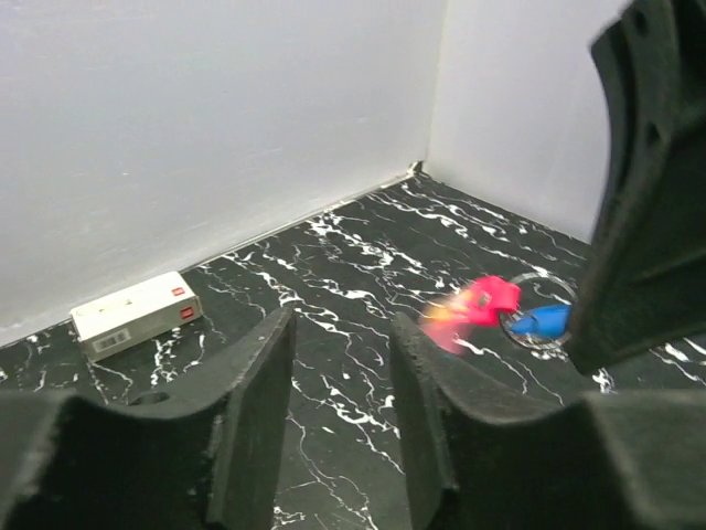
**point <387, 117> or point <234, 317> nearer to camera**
point <234, 317>

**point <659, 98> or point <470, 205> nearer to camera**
point <659, 98>

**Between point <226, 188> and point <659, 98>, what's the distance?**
around 0.516 meters

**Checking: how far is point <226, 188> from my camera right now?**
around 0.572 meters

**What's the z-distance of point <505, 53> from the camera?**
around 0.643 meters

